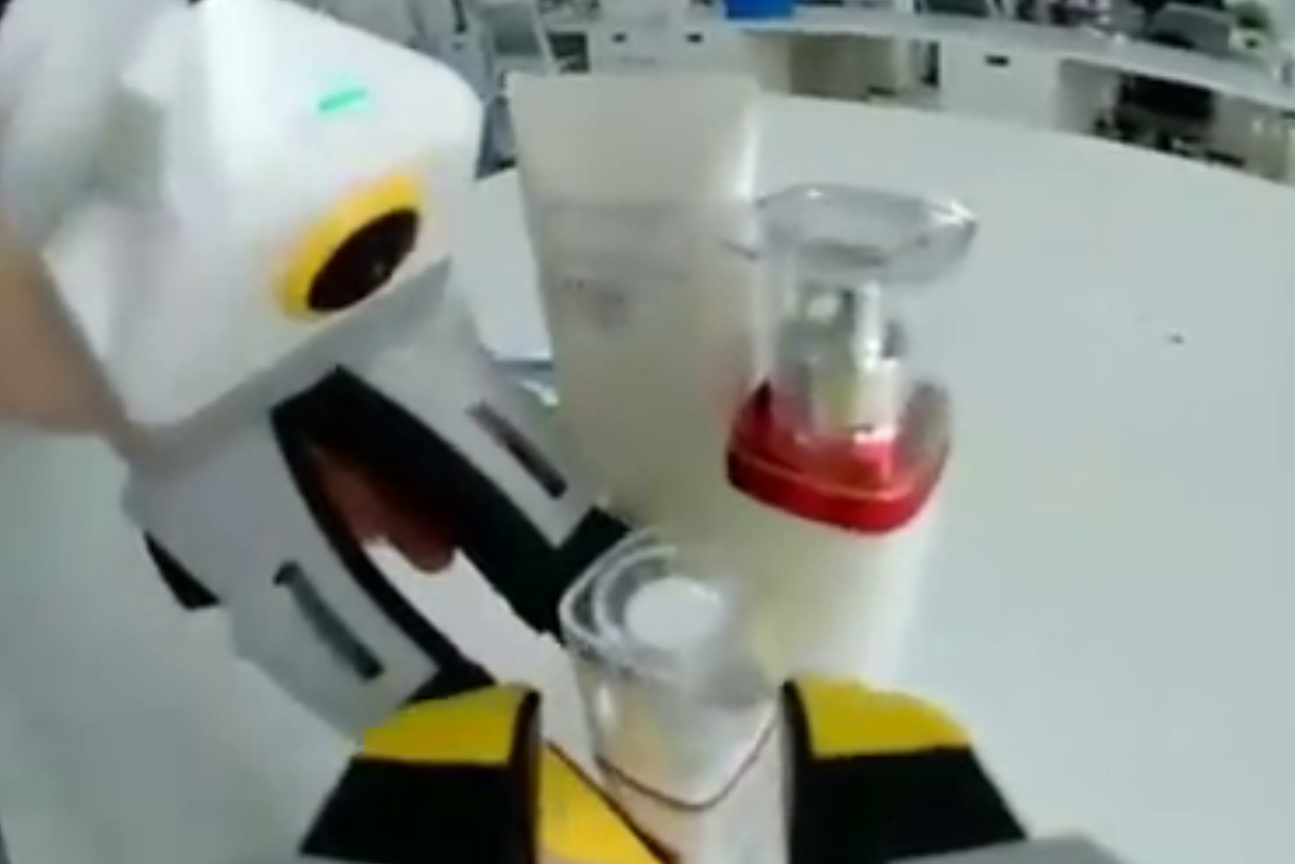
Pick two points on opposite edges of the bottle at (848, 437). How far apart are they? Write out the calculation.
Actual size ~ 3.9 cm
Edge pixels: (736, 423), (951, 451)
Size in pixels = sqrt((951 - 736)**2 + (451 - 423)**2) = 217 px
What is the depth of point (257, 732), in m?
0.205
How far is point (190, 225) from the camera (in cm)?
8.1
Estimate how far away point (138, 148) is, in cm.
7.8
